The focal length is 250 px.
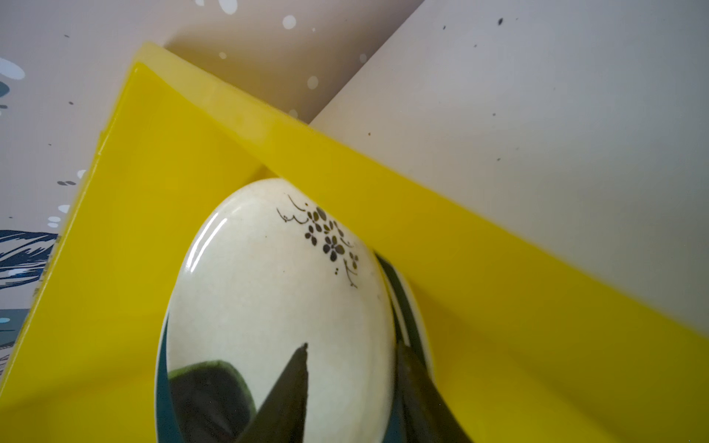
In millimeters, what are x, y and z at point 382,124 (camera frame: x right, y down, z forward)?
(19, -56, 161)

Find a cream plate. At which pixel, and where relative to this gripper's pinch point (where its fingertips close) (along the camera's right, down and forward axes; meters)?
[276, 292], offset (-0.040, -0.013, 0.040)

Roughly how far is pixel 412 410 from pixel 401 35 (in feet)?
0.63

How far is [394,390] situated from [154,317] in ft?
0.66

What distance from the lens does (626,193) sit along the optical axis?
0.10 meters

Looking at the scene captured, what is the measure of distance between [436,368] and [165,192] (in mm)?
188

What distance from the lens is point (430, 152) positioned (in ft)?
0.46

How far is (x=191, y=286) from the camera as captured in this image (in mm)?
159

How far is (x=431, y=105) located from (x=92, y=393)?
0.30 metres

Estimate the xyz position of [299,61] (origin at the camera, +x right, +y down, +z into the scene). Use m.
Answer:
(-0.039, -0.106, 0.180)

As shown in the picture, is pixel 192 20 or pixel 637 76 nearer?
pixel 637 76

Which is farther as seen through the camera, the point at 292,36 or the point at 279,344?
the point at 292,36

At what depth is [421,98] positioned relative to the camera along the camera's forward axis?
15.0cm

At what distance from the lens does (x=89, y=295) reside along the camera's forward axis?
162mm

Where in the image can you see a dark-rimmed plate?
(403, 303)

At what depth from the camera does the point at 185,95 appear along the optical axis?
0.290 feet

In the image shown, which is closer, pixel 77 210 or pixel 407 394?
pixel 407 394

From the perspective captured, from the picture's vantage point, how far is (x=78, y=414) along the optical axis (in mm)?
169

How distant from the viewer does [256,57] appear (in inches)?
6.57
